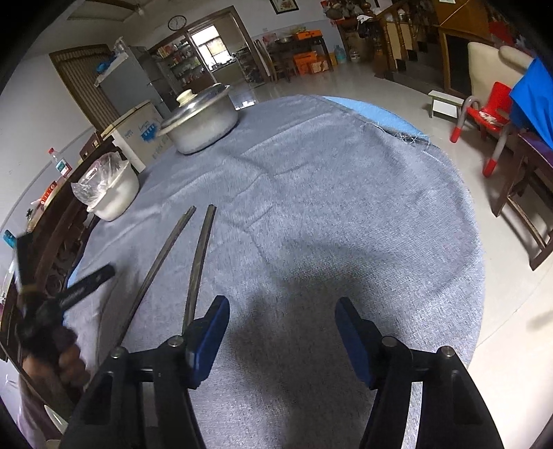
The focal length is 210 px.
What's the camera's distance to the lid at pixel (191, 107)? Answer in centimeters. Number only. 35.2
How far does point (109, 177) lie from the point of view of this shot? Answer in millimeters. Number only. 373
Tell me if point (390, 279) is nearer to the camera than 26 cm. Yes
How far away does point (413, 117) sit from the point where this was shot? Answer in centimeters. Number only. 124.3
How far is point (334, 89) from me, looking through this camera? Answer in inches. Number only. 81.3
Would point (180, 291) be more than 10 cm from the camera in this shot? Yes
